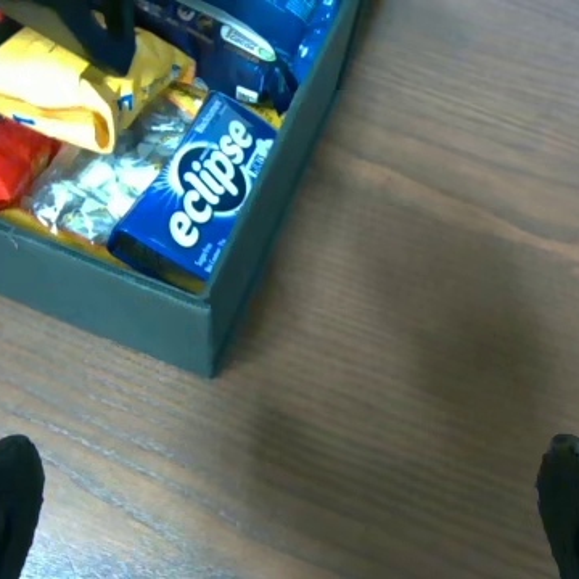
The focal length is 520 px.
What lateral and vertical jog brings the TCP onto the line toward the blue packet near <176, 227>? left: 3.6 cm and up: 1.8 cm
What lateral and vertical jog brings the TCP onto the line toward the yellow packet near <32, 81>? left: 8.4 cm and up: 6.2 cm
Robot, how far forward along the gripper's pointing direction is the yellow packet near <32, 81> from your fingertips? 11.2 cm
Along the gripper's pointing direction, how far is the fingertip plane from the blue packet near <176, 227>? 9.2 cm
